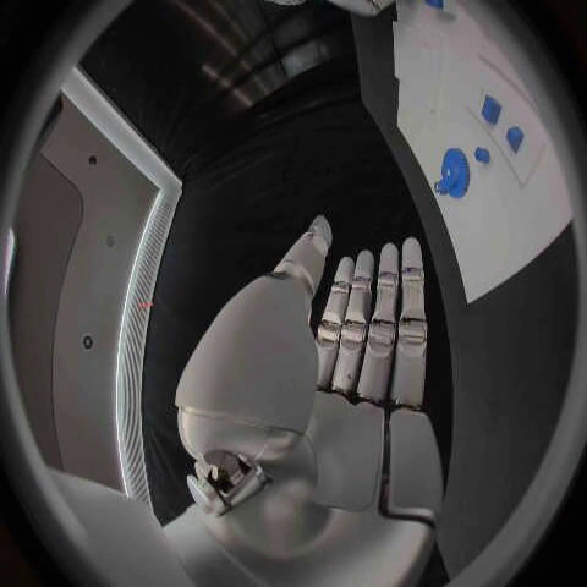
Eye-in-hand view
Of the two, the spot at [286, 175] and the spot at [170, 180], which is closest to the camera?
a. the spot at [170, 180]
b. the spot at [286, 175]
b
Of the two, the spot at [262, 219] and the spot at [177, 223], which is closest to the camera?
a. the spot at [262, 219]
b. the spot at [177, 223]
a
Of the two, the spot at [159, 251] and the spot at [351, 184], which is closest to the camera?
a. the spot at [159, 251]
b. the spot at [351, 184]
b
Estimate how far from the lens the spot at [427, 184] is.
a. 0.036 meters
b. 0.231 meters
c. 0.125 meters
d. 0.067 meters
b
